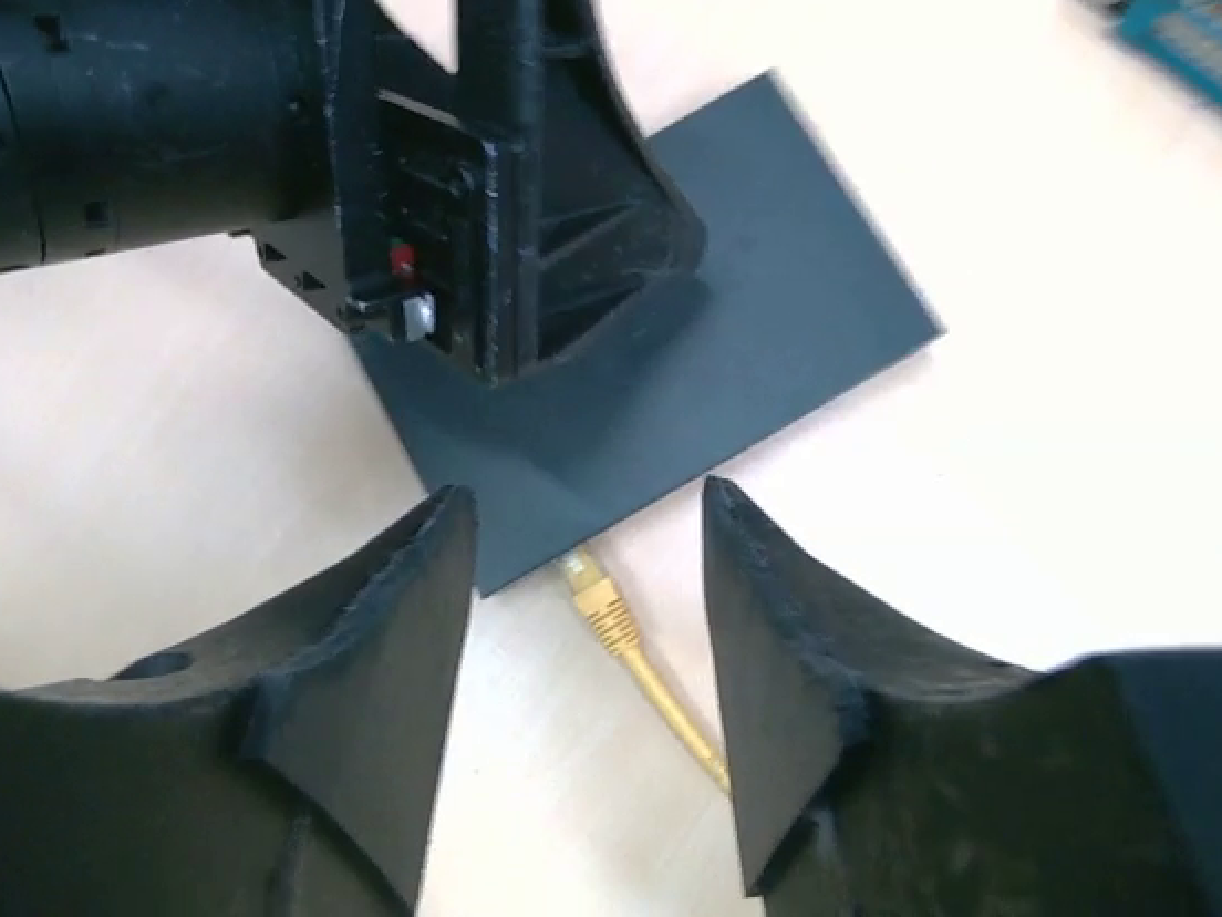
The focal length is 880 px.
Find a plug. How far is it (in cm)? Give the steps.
Position in the image: (607, 616)
Edge pixels: (571, 555), (707, 773)
Size in the image = √((707 - 571)² + (773 - 555)²) = 257 px
True size ≈ 7.8 cm
Distance from the camera = focal length · true size / size in the image = 880 · 7.8 / 257 = 26.7 cm
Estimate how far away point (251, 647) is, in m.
0.080
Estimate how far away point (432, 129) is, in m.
0.161
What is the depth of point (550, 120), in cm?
17.3
